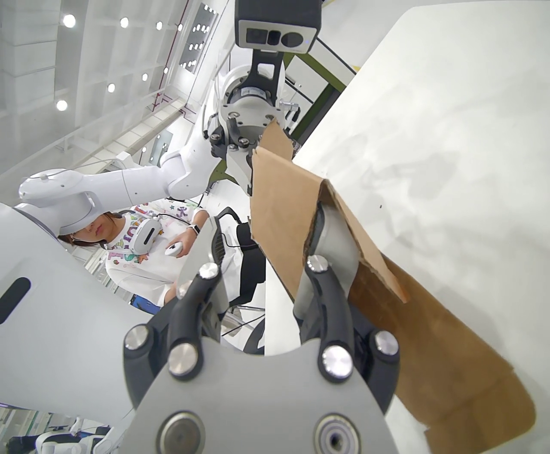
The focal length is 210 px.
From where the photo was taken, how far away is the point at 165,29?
15.814ft

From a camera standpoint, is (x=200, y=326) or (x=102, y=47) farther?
(x=102, y=47)

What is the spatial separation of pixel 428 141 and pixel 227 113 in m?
0.248

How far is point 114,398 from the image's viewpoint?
0.328 metres

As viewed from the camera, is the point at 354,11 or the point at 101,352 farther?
the point at 354,11

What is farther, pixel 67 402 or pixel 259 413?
pixel 67 402

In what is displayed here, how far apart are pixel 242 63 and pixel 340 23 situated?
265.5cm

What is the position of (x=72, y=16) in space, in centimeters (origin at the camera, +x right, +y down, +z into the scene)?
(-345.5, -341.7, 305.8)

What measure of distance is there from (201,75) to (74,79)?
111.67 inches

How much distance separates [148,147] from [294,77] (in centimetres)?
551.2

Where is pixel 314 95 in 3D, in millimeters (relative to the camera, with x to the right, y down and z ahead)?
(274, -756, 1289)

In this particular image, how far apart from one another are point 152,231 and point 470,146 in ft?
3.132

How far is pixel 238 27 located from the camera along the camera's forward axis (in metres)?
0.152

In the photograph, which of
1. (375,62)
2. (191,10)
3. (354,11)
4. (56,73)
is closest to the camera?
(375,62)

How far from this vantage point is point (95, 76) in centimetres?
387.5

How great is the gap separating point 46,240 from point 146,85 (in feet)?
22.028

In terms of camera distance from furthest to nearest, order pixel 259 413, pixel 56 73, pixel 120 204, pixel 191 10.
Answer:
pixel 191 10, pixel 56 73, pixel 120 204, pixel 259 413

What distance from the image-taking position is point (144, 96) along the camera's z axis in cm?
534.8

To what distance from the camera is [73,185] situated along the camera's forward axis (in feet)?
1.374

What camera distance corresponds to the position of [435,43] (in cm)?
29.0

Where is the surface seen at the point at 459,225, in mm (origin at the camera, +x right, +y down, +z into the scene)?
(180, 11, 186)

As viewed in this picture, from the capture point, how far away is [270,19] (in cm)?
14.5

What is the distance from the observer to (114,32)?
3.749m
